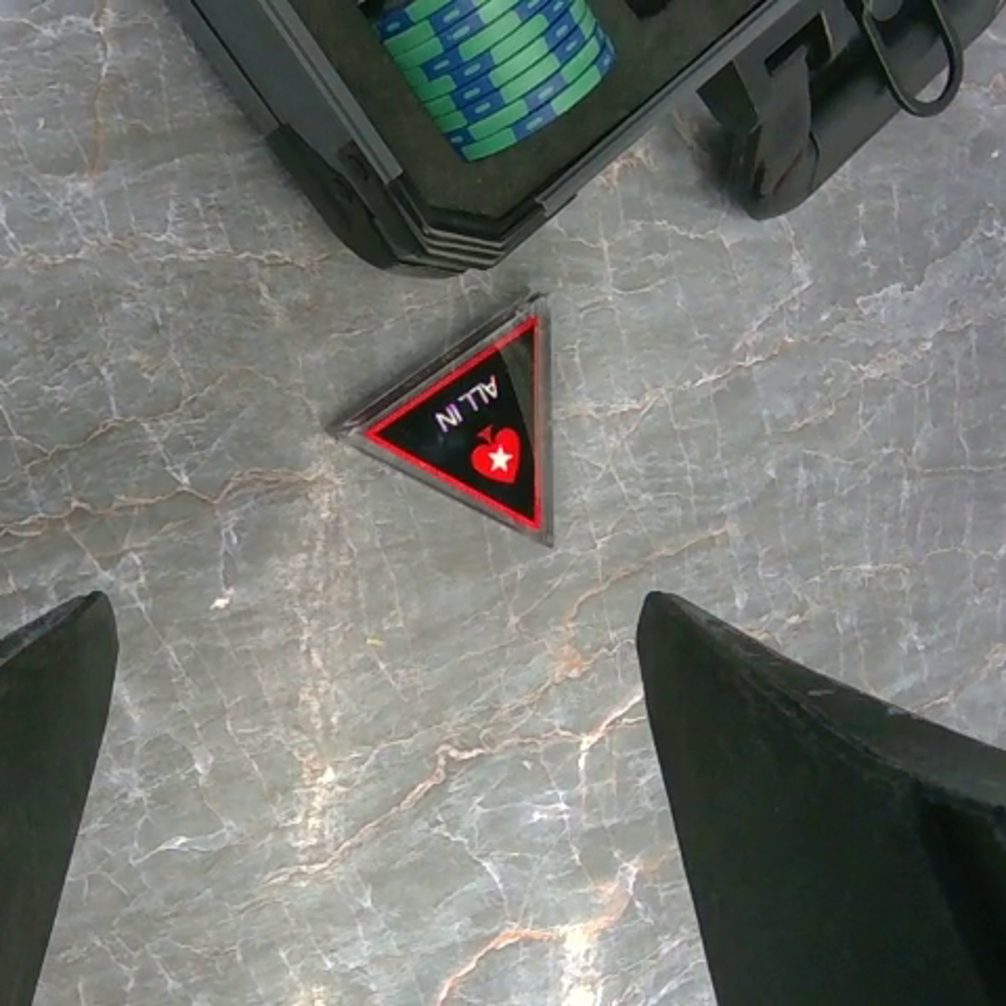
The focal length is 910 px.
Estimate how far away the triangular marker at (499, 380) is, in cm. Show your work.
True size ≈ 5.9 cm
Opposite edges: (441, 492), (542, 298)
Size in pixels = √((542 - 441)² + (492 - 298)²) = 219 px
Distance from the camera = focal length · true size / size in pixels = 910 · 5.9 / 219 = 24.5 cm
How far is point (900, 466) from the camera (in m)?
0.308
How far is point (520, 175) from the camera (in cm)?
18.8
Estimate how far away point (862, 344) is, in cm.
29.4
